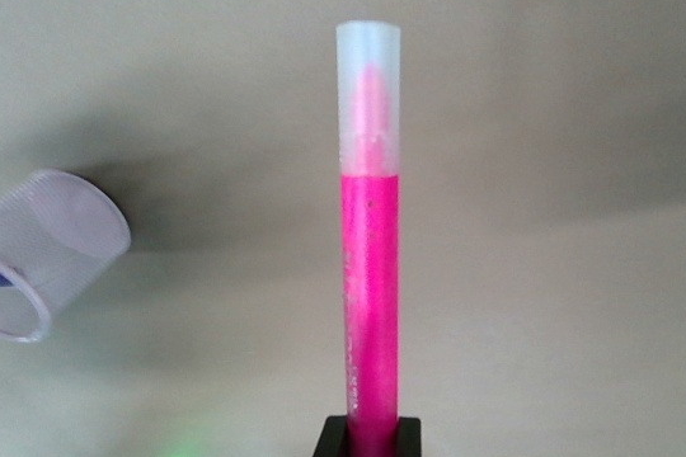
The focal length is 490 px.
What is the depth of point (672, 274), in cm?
33.0
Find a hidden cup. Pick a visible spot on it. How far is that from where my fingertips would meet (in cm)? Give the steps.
Where the fingertips would meet: at (376, 447), depth: about 16.4 cm
Hidden cup: at (51, 251), depth: about 33.2 cm
Ahead = object depth - fingertip depth = 33.2 - 16.4 = 16.8 cm
Right of the fingertips: about -23.3 cm
Down from the fingertips: about -7.1 cm
Straight-line distance = sqrt(ahead^2 + right^2 + down^2) = sqrt(16.8^2 + (-23.3)^2 + (-7.1)^2) = 29.6 cm
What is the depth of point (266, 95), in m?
0.300
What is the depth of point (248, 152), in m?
0.328
